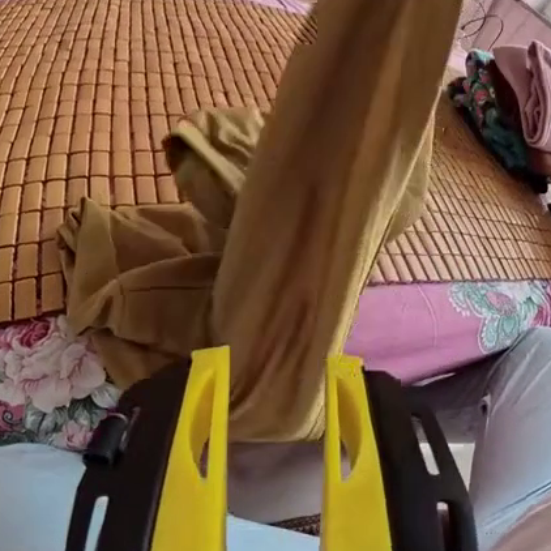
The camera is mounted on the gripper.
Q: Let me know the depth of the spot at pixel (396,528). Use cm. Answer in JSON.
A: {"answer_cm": 5.9}
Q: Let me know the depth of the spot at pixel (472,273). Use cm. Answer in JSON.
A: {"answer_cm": 57.1}
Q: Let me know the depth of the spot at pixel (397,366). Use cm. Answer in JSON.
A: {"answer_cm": 45.2}
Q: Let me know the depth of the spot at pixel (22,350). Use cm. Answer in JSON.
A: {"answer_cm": 29.9}
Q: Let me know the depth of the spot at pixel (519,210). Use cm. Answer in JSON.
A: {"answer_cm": 77.3}
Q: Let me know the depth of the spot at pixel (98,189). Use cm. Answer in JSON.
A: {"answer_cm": 41.9}
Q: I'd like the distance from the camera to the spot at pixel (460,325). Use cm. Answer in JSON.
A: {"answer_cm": 51.0}
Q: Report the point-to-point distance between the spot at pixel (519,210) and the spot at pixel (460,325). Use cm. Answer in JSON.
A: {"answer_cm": 46.7}
